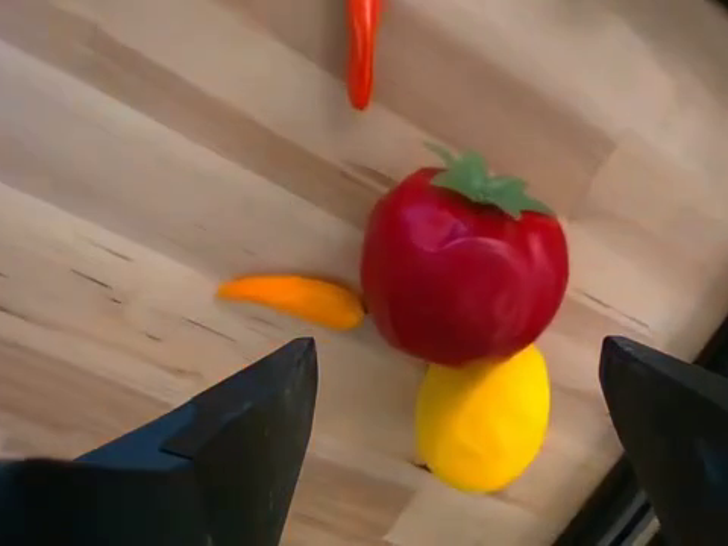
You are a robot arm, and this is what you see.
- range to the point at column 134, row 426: 212 mm.
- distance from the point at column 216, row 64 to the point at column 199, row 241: 62 mm.
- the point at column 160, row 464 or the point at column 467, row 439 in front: The point at column 160, row 464.
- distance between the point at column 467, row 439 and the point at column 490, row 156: 107 mm.
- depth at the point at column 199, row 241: 190 mm.
